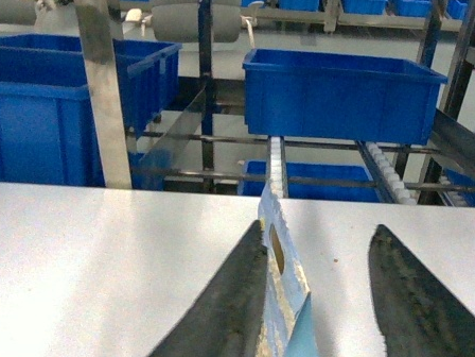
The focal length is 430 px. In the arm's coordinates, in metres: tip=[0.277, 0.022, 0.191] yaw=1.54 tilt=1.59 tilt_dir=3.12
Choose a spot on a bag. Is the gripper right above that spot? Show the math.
Bag: pixel (283, 270)
Spot straight below the gripper: below the image
Offset right in the image ≈ -0.003 m
Offset up in the image ≈ 0.148 m
Image right, in the arm's axes = (cos(yaw), sin(yaw)) = (cos(1.54), sin(1.54)) = (0.031, 1.000)
Image up, in the arm's axes = (-sin(yaw), cos(yaw)) = (-1.000, 0.031)
Move = offset right * image right + offset up * image up = -0.003 * (0.031, 1.000) + 0.148 * (-1.000, 0.031) = (-0.148, 0.002) m
Goal = tip + move = (0.277, 0.022) + (-0.148, 0.002) = (0.129, 0.024) m
Distance to move = sqrt((-0.148)^2 + 0.002^2) = 0.148 m
Lined up (within 0.02 m)? 0.148 >= 0.02, so no
